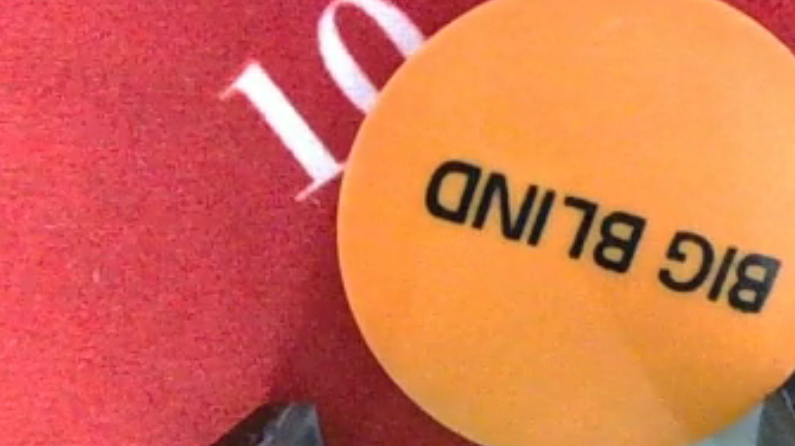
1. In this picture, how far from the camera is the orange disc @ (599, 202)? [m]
I'd say 0.085 metres.
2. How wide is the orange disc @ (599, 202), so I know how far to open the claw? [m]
Best guess: 0.047 metres.
